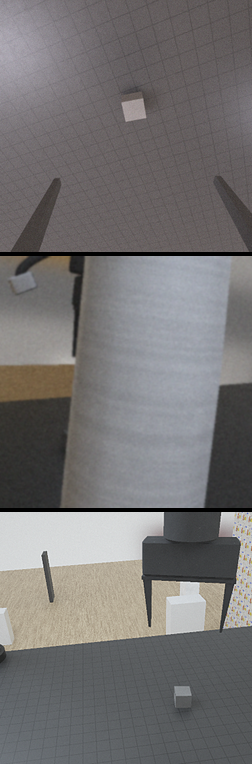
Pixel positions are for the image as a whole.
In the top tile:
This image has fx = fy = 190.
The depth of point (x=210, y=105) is 26 centimetres.
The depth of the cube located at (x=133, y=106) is 23 centimetres.
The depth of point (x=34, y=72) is 24 centimetres.
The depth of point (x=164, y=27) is 22 centimetres.
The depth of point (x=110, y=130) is 28 centimetres.
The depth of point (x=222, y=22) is 22 centimetres.
